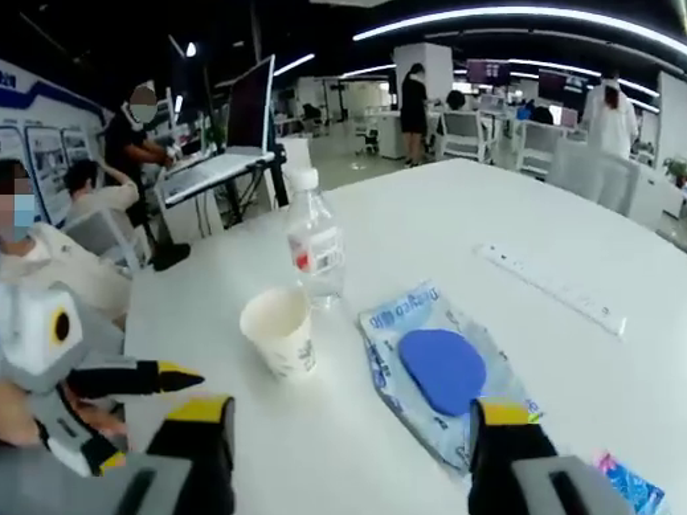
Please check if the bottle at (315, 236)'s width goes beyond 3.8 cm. Yes
